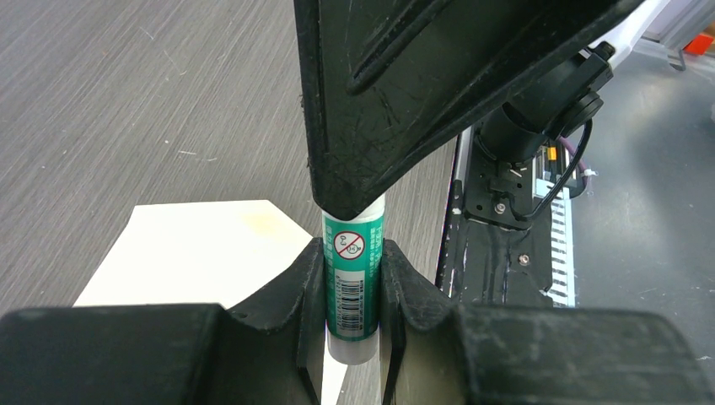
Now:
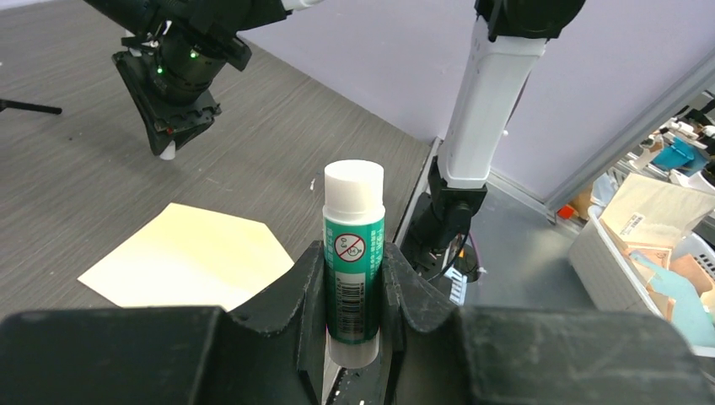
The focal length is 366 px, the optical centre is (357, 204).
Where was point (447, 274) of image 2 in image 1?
[540, 194]
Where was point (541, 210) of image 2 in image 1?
[658, 53]
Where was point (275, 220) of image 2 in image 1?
[284, 185]
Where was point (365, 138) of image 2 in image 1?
hidden
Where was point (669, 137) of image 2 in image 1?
out of view
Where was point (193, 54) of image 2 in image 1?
out of view
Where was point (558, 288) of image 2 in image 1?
[705, 166]
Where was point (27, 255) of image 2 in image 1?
out of view
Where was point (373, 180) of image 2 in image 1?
moved
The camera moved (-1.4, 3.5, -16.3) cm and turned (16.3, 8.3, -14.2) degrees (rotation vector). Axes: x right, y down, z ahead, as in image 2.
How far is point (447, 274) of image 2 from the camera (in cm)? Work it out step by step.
Match in image 1: (540, 194)
Lens distortion: small
With the camera's turn undone = (540, 194) rotated by (-16.3, -8.3, 14.2) degrees = (469, 336)
Disparity in y = 336 - 274 = 62 px
Pixels from centre = 336 - 204 = 132 px
Depth = (focal length * move down - pixels from centre * move ahead) / disparity = (366 * 3.5 - 132 * (-16.3)) / 62 = (1281 - (-2151.6)) / 62 = 3432.6 / 62 = 55.4 cm
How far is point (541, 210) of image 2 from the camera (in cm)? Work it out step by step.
Match in image 1: (658, 53)
Lens distortion: small
With the camera's turn undone = (658, 53) rotated by (-16.3, -8.3, 14.2) degrees = (580, 233)
Disparity in x = 580 - 541 = 39 px
Pixels from centre = 580 - 357 = 223 px
Depth = (focal length * move right - pixels from centre * move ahead) / disparity = (366 * (-1.4) - 223 * (-16.3)) / 39 = (-512.4 - (-3634.9)) / 39 = 3122.5 / 39 = 80.1 cm
